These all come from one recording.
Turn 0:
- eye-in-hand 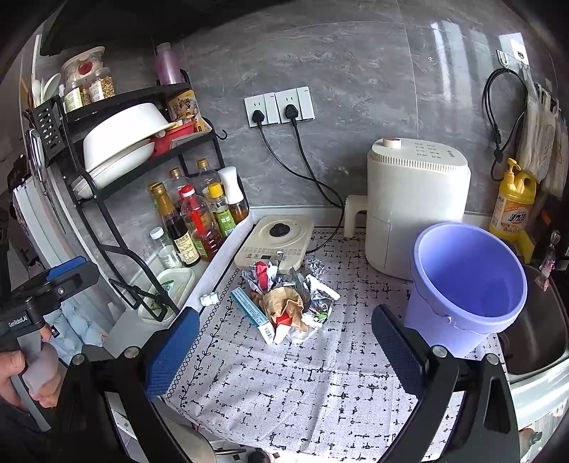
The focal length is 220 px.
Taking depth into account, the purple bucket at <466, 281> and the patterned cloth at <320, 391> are 32.1 centimeters apart.
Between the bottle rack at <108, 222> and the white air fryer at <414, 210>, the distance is 52.3 centimeters.
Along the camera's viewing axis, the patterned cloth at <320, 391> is 27.8 centimeters out.
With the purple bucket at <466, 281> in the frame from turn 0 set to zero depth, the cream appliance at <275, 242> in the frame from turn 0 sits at 27.1 centimeters.
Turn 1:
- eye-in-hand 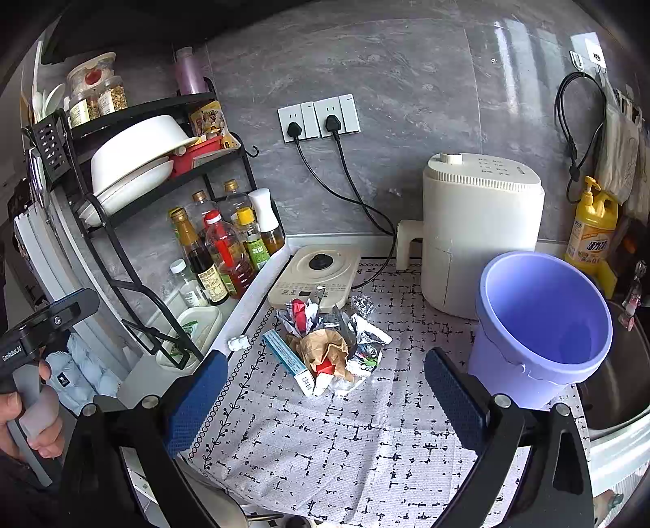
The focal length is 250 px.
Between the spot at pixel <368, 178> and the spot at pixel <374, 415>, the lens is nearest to the spot at pixel <374, 415>.
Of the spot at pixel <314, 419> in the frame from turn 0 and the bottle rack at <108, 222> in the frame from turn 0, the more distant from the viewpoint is the bottle rack at <108, 222> in the frame from turn 0.
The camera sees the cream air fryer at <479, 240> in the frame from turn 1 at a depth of 30.0 centimeters.
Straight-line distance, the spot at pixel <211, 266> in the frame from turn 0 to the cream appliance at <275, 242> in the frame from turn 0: 17.5 centimeters.
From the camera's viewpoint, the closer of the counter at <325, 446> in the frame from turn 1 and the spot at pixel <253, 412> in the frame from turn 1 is the counter at <325, 446> in the frame from turn 1.
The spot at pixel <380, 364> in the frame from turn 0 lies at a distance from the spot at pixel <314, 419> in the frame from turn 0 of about 13.6 centimeters.
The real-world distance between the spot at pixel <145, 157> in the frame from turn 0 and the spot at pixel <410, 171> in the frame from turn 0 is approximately 47.1 centimeters.
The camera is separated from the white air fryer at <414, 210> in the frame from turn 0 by 31.6 centimeters.
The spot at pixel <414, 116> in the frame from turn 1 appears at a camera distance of 40.6 centimeters.
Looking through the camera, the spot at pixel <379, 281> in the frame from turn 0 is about 43.1 centimeters away.
